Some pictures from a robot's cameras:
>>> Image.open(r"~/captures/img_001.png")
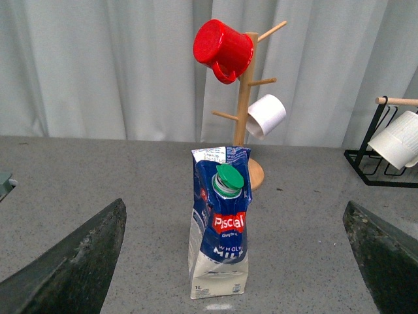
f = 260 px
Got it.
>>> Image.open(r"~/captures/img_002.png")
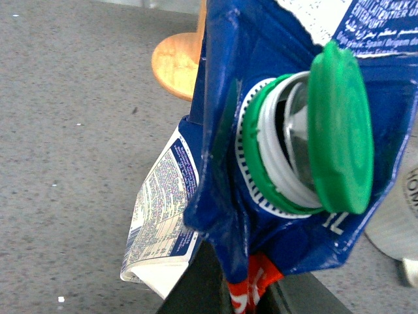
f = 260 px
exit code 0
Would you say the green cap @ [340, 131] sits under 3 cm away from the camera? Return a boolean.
False
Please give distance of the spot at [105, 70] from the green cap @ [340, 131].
~33.7 cm.
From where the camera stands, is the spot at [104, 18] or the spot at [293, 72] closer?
The spot at [293, 72].
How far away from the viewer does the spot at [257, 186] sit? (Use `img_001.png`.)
~55.1 cm.
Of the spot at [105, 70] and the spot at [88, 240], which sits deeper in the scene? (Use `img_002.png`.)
The spot at [105, 70].
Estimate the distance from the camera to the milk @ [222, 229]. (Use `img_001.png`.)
~25.3 cm.
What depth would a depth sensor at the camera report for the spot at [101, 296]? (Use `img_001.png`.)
~8.3 cm.
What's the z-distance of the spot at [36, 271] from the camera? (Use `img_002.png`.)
~20.0 cm.
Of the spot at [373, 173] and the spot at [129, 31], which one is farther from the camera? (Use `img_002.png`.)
The spot at [129, 31].
